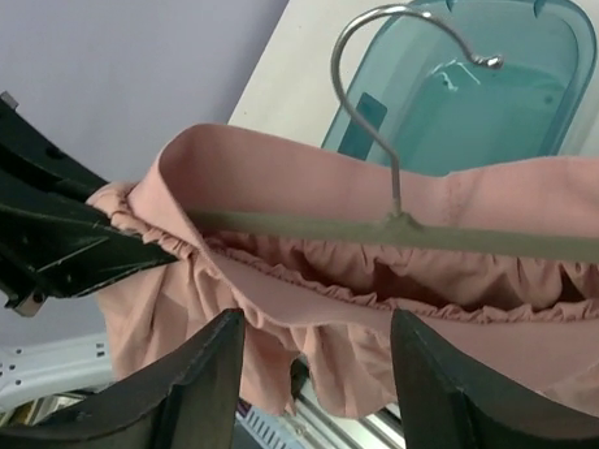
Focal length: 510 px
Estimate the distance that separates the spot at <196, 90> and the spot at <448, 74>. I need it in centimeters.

41.8 centimeters

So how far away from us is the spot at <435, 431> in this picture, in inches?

3.6 inches

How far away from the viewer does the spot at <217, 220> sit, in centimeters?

22.3 centimeters

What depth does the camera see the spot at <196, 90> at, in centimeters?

84.7 centimeters

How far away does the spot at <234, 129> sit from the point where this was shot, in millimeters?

232 millimeters

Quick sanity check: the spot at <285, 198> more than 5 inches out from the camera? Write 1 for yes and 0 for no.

1

